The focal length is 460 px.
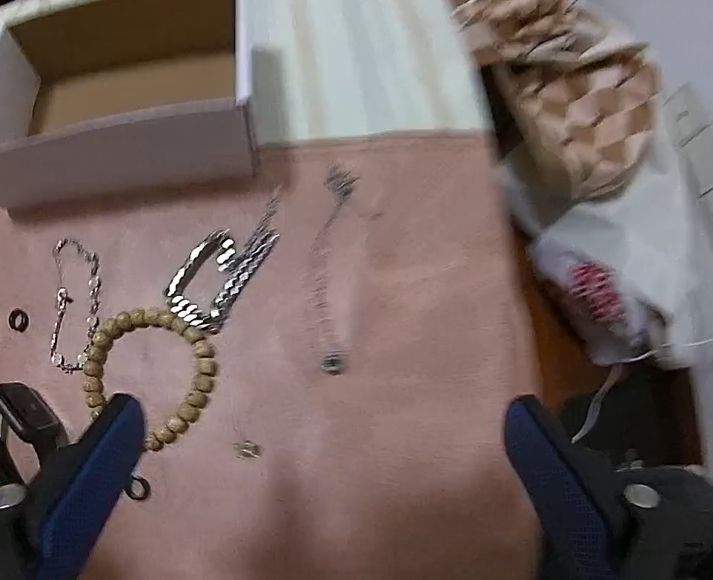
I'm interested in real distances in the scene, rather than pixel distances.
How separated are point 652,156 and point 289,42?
24.58 inches

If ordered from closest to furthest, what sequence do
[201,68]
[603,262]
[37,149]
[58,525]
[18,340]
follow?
[58,525], [37,149], [18,340], [201,68], [603,262]

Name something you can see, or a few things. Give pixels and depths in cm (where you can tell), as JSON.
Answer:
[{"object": "fine chain necklace", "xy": [334, 363]}, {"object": "checked bag", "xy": [564, 78], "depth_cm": 62.6}, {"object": "steel link bracelet", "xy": [219, 275]}, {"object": "open white cardboard box", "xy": [119, 116]}, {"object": "thin silver bracelet", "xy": [75, 294]}, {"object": "black smart band", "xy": [19, 423]}]

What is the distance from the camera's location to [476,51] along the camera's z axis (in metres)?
0.554

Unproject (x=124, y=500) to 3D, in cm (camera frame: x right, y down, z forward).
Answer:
(-12.1, 11.3, 20.1)

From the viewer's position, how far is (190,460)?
213 mm

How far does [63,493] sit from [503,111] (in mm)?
729

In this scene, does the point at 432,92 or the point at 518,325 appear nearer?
the point at 518,325

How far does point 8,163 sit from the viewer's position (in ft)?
0.632

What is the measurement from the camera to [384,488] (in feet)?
0.720

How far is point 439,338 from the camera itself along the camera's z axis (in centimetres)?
24.6

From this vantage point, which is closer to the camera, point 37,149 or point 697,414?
point 37,149

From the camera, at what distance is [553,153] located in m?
0.553

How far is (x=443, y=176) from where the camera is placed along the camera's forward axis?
0.276 m

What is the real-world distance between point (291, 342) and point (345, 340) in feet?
0.093

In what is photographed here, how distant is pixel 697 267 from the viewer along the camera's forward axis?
60.1cm

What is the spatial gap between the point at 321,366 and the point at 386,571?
116mm

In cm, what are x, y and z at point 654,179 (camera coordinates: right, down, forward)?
(48.8, -17.2, 61.3)
